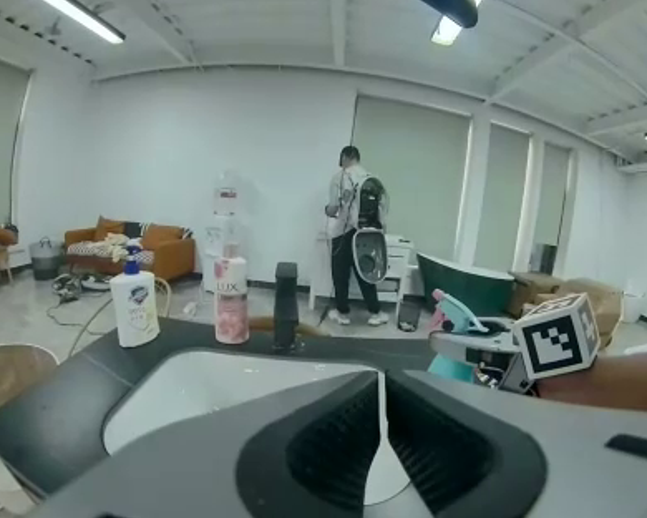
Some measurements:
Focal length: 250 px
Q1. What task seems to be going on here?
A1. Possibly handling items around a sink

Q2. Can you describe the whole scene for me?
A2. In the foreground, a gripper's dark jaws hover by a white basin set in a dark countertop, with a white pump bottle and a pink one on its far side. Behind it is a large white room with an orange-brown sofa, a water dispenser and tall windows covered by blinds. A person with a backpack stands with their back to the camera near some white furniture.

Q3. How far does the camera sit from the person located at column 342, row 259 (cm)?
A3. 233 cm.

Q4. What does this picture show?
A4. A gripper is held over a dark counter with a white sink and two pump bottles, while a person wearing a backpack stands across a bright white room.

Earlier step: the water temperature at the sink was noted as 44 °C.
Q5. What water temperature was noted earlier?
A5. The water temperature noted earlier was 44 °C.

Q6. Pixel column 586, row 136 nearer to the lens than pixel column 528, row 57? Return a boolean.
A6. False

